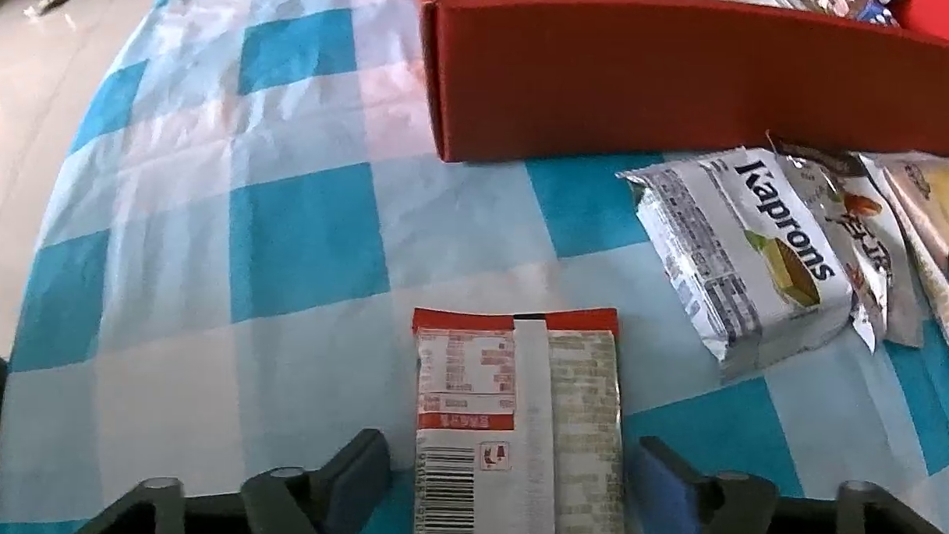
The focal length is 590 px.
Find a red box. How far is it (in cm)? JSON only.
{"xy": [525, 72], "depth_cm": 17.1}
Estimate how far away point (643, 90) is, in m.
0.183
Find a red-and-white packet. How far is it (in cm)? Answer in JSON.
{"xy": [516, 404], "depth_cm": 16.2}
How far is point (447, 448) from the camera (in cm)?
15.6
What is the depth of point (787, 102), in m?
0.193
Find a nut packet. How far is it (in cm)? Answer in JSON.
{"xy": [759, 281], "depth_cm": 17.3}
